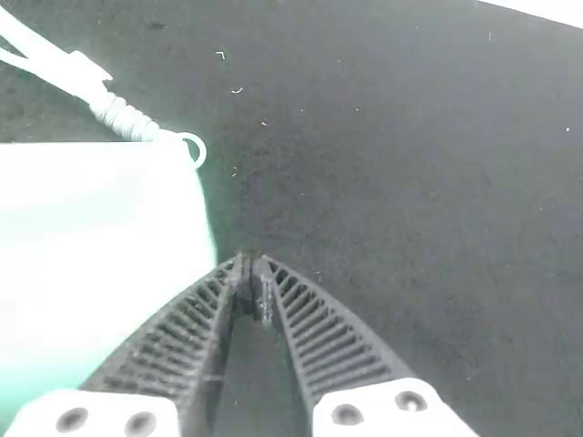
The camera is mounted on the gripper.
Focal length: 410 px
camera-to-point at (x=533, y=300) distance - 22.8 cm.
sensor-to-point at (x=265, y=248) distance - 20.7 cm.
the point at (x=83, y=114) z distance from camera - 22.3 cm.
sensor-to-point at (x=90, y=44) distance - 25.2 cm.
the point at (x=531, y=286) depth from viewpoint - 23.3 cm.
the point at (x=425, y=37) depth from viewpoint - 33.9 cm.
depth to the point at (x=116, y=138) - 22.0 cm.
